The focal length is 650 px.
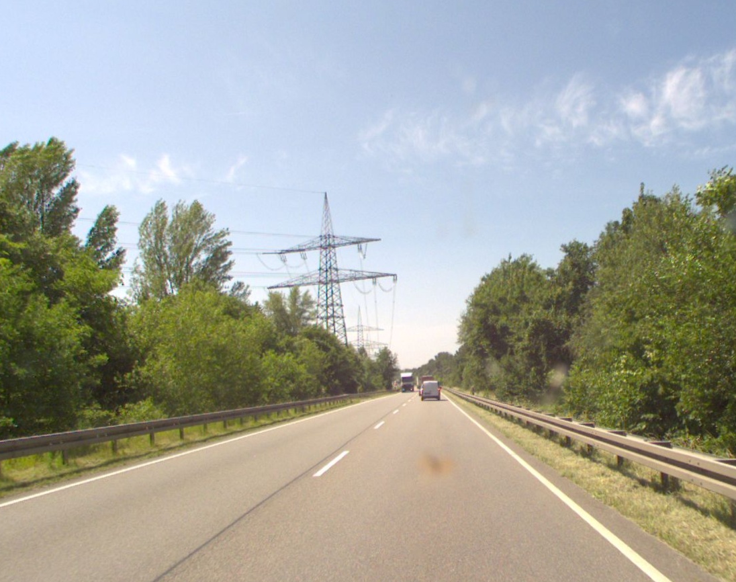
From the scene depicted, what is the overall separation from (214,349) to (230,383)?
1976 mm

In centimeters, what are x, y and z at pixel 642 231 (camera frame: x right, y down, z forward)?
(1060, -221, 2457)

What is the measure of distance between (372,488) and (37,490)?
519 cm

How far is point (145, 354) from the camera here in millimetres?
30344

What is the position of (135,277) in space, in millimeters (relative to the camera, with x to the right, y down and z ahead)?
(-20627, -849, 61584)

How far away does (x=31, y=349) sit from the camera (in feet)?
59.0

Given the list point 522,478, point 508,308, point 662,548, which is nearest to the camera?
point 662,548

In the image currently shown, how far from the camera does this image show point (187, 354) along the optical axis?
29.7m

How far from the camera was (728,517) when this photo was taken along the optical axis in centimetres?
591

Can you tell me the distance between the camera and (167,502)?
8.63 metres

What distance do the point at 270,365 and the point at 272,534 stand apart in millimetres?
33031

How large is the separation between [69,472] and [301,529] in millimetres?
7009

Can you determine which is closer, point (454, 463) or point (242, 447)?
point (454, 463)

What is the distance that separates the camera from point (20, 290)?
18.3 m

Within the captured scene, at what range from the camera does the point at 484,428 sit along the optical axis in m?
21.0

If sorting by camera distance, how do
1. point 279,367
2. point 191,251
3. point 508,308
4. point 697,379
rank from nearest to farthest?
point 697,379, point 279,367, point 508,308, point 191,251

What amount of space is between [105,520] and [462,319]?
62262mm

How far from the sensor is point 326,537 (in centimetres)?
630

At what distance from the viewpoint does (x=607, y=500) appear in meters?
7.68

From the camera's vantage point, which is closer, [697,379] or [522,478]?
[522,478]

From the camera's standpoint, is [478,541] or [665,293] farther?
[665,293]

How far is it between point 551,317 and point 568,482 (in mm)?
27081

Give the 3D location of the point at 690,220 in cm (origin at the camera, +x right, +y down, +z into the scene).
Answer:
(737, -157, 1455)
